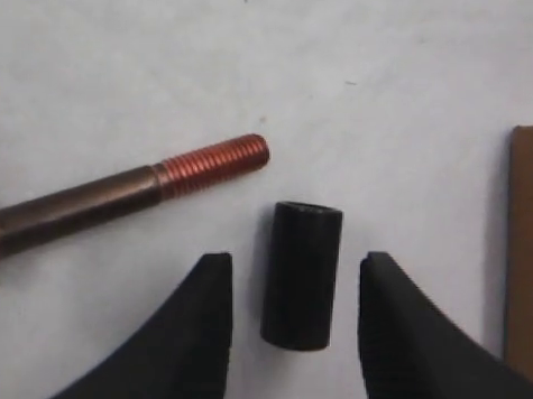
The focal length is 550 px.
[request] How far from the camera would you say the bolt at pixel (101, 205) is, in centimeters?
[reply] About 12.0cm
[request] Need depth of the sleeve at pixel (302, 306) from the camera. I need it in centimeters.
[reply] About 13.3cm
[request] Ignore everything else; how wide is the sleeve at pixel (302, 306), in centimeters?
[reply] About 1.7cm
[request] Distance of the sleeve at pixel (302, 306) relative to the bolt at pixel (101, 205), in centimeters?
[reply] About 5.3cm
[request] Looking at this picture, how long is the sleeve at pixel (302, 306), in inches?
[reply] About 1.4in
